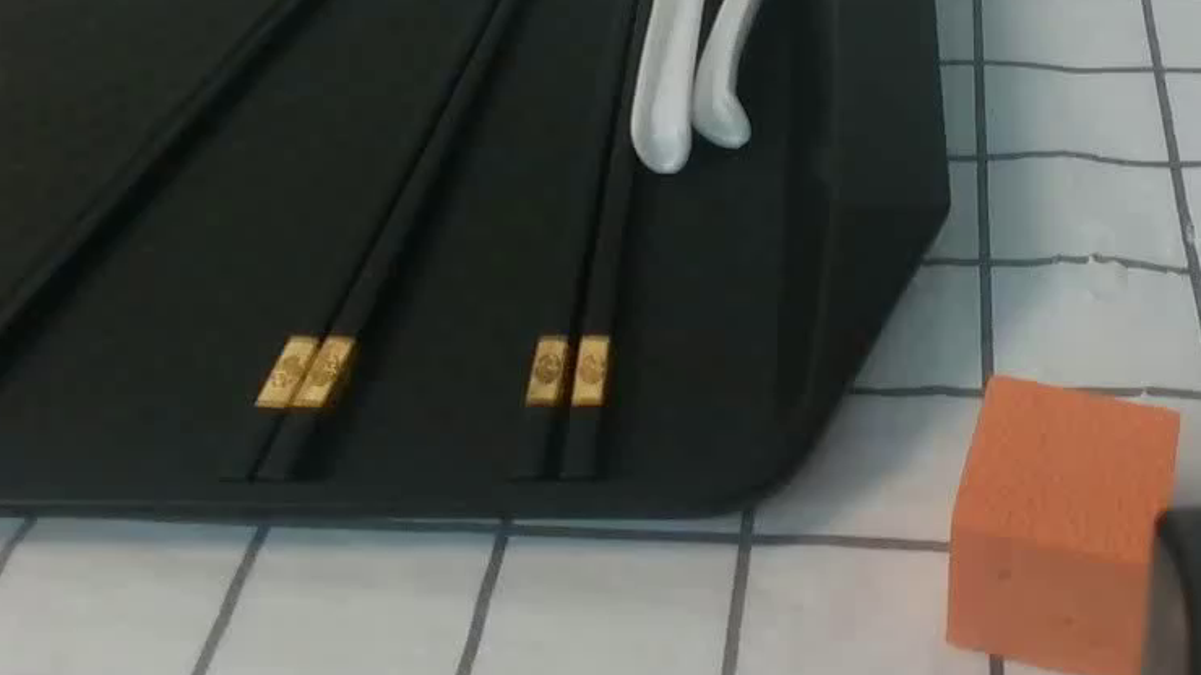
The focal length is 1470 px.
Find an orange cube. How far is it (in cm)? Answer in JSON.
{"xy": [1062, 529], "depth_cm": 23.2}
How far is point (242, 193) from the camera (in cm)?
34.8
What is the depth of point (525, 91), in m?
0.377
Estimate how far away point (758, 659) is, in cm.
25.2
